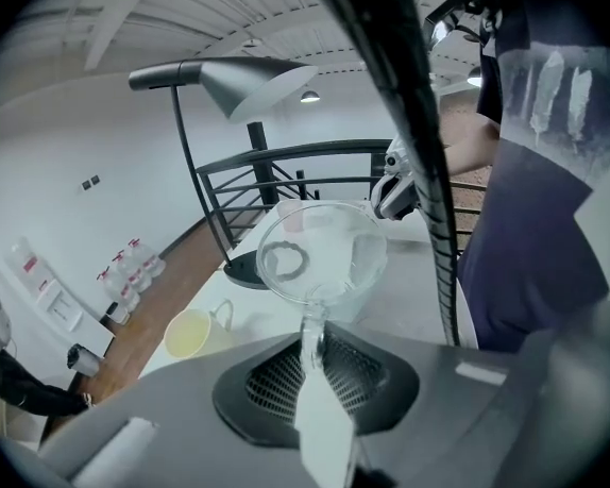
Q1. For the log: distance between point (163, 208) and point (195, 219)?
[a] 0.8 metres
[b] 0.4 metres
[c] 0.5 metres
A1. c

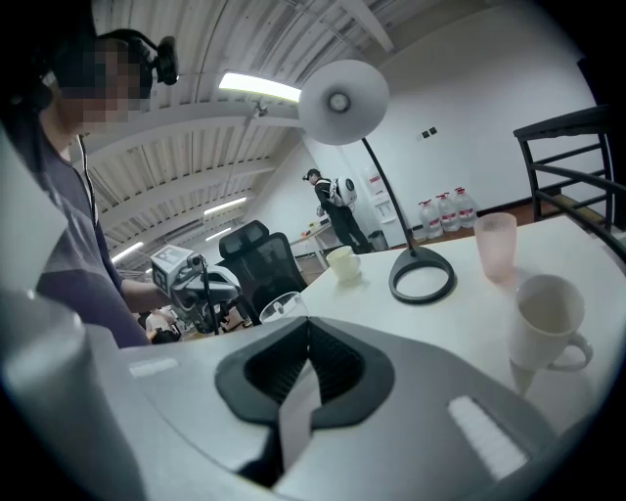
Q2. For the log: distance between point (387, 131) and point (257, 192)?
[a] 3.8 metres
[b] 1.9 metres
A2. a

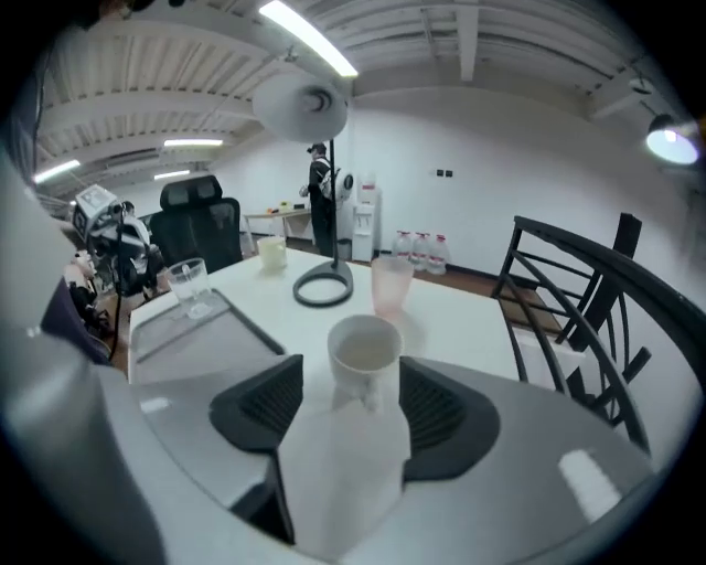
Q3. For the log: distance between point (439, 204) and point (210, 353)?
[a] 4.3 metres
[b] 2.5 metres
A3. b

